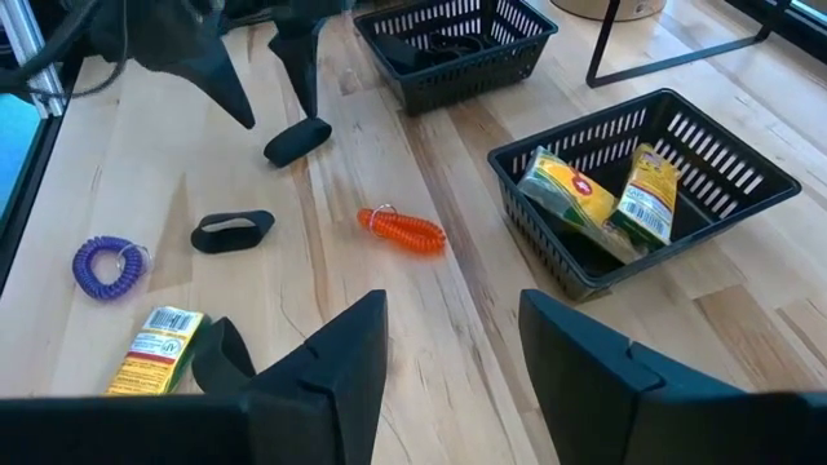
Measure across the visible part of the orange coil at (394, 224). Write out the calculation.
Physical size ≈ 6.7 cm
Endpoints: (361, 209), (443, 246)
Apparent size = √((443 − 361)² + (246 − 209)²) = 90 px
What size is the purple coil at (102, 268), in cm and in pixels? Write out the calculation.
Physical size ≈ 5.0 cm
Endpoints: (73, 268), (144, 268)
Apparent size = 144 − 73 = 71 px
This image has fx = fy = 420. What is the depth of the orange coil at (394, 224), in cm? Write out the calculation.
Distance = focal length × physical size ÷ apparent size = 420 × 6.7 ÷ 90 = 31.3 cm
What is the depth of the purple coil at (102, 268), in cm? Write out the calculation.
Distance = focal length × physical size ÷ apparent size = 420 × 5.0 ÷ 71 = 29.6 cm
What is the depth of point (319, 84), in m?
0.424
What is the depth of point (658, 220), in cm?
25.5
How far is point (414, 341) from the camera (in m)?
0.260
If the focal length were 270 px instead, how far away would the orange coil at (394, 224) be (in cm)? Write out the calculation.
Distance = focal length × physical size ÷ apparent size = 270 × 6.7 ÷ 90 = 20.1 cm
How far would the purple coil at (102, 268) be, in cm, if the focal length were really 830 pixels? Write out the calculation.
Distance = focal length × physical size ÷ apparent size = 830 × 5.0 ÷ 71 = 58.5 cm
